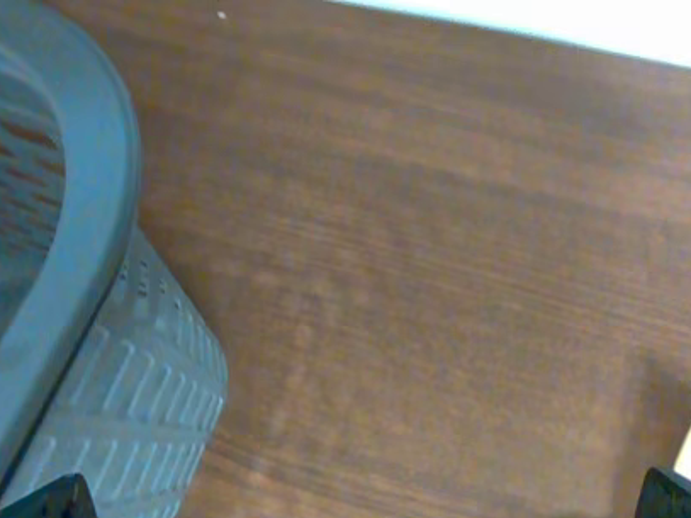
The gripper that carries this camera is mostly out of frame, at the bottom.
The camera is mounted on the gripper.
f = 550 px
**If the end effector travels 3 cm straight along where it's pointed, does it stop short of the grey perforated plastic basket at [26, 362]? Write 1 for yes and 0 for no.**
1

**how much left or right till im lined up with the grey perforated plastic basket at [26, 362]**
It's 82 mm to the left.

